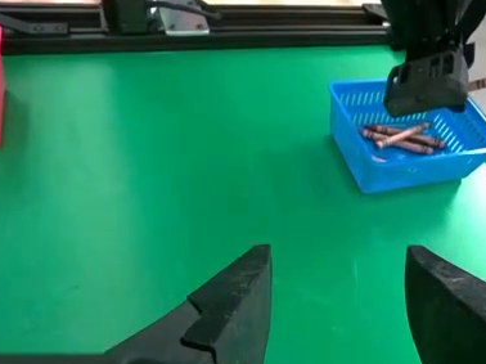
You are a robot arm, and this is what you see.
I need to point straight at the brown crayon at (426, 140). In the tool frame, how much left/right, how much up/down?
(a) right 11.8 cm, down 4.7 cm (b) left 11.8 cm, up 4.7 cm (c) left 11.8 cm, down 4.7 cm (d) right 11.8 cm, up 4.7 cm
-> (a) right 11.8 cm, down 4.7 cm
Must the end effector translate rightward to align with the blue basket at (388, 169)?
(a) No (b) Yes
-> (b) Yes
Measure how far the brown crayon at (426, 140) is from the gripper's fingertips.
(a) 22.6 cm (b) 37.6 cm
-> (b) 37.6 cm
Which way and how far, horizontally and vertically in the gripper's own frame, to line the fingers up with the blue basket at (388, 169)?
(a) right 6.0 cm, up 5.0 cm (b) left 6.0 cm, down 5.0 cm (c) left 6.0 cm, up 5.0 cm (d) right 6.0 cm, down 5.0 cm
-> (d) right 6.0 cm, down 5.0 cm
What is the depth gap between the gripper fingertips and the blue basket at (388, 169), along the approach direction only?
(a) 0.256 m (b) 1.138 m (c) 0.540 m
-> (a) 0.256 m
